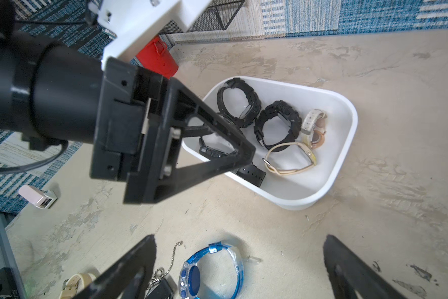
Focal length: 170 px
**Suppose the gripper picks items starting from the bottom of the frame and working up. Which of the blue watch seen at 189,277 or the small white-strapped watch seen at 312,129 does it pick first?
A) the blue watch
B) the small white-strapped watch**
A

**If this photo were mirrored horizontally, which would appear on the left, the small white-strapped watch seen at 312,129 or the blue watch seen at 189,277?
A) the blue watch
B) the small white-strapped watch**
B

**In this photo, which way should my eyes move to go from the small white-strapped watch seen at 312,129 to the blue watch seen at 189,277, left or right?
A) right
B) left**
B

